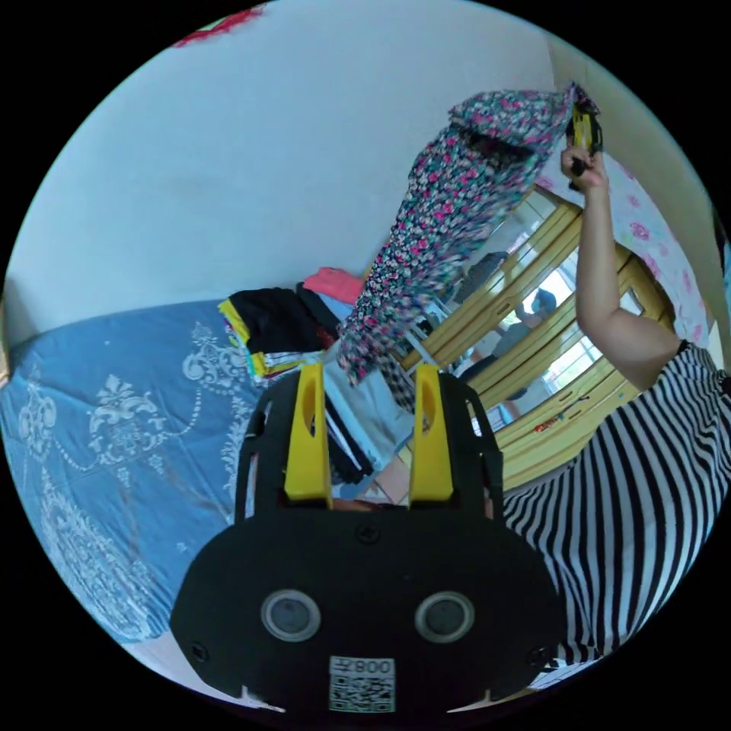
depth of the spot at pixel (314, 534)
Use a full sentence.
The image puts the spot at pixel (314, 534) at a depth of 4.5 cm.

Quick one: the spot at pixel (537, 342) nearer the lens than the spot at pixel (189, 431)? True or false?
False

Which has the larger distance to the camera, the spot at pixel (334, 206) or the spot at pixel (266, 346)? Use a full sentence.
Between the spot at pixel (334, 206) and the spot at pixel (266, 346), the greater distance from the camera belongs to the spot at pixel (334, 206).

